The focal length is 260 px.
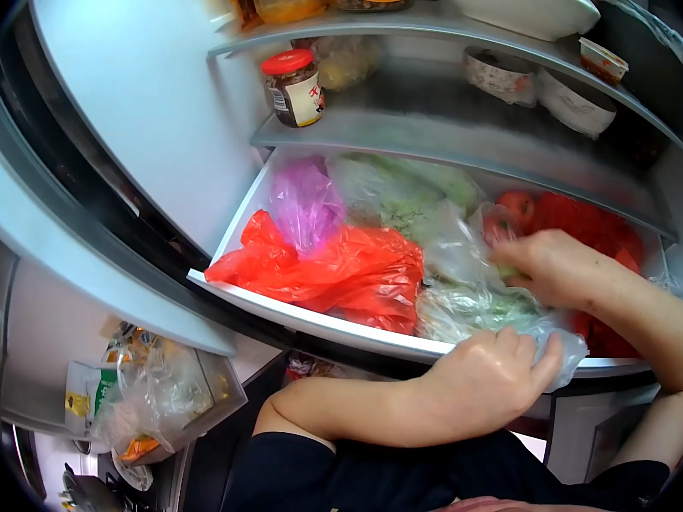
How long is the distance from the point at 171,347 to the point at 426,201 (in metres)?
0.377

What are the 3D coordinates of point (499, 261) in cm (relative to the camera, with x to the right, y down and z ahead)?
(17.2, 0.8, 25.0)

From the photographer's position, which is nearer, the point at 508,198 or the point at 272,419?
the point at 272,419

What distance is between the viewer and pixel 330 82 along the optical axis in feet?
1.077

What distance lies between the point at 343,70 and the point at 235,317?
423mm

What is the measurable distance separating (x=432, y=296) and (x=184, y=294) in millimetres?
288

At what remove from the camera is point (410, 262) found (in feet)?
0.857

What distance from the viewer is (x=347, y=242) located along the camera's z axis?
0.803 feet

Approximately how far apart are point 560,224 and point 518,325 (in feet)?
0.685

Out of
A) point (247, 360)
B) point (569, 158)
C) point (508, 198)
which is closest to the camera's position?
point (569, 158)

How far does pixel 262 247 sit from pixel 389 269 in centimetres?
12.8

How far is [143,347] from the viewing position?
242 mm

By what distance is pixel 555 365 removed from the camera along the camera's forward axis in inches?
5.11

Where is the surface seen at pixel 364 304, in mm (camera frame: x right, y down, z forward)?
(21, 45, 240)

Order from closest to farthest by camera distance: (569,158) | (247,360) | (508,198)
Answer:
(569,158)
(508,198)
(247,360)

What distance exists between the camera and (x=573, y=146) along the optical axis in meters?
0.250

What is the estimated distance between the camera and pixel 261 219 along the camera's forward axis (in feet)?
0.879

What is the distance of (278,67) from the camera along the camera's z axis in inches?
9.31

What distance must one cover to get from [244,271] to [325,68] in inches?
11.98

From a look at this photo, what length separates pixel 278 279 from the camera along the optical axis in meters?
0.244

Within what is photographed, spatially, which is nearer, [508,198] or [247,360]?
[508,198]

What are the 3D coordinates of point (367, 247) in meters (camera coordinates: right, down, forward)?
(0.024, -0.007, 0.239)
